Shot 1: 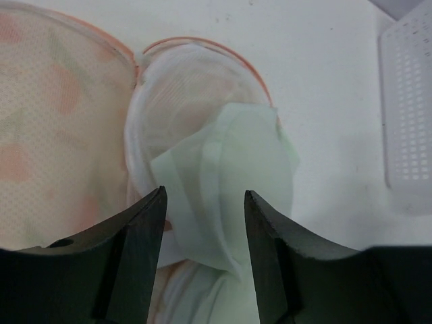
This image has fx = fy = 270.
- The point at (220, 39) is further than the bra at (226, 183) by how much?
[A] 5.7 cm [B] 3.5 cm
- A
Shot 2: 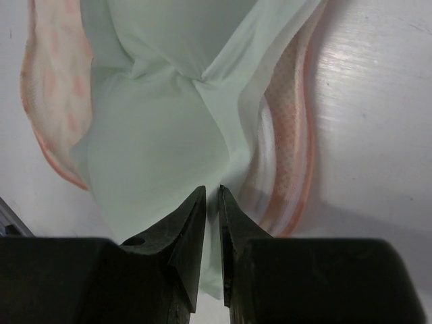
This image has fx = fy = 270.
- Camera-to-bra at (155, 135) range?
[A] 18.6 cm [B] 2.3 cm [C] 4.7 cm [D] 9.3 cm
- A
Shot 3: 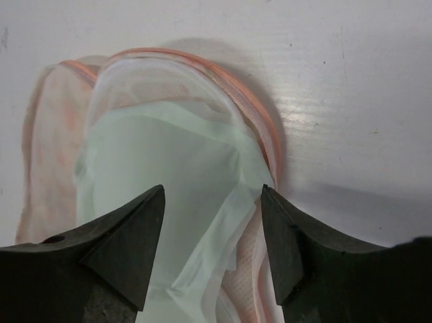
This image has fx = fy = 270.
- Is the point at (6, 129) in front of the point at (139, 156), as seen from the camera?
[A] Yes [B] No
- B
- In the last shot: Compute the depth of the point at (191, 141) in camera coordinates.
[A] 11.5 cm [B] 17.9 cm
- B
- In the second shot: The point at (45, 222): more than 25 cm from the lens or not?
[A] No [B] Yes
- B
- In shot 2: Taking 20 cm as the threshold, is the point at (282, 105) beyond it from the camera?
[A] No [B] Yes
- A
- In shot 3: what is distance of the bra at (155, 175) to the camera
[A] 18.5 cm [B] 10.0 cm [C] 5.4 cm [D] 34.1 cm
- A
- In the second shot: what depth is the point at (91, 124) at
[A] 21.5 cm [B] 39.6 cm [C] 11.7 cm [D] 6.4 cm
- A
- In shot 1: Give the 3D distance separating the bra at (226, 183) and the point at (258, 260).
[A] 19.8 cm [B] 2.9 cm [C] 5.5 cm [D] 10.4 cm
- D
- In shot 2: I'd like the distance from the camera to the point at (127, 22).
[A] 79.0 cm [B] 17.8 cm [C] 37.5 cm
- B
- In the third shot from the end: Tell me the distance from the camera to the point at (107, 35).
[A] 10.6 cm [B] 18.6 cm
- B
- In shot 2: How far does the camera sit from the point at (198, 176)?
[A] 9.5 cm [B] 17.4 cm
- B
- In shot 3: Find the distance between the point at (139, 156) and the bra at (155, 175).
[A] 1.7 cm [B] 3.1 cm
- A
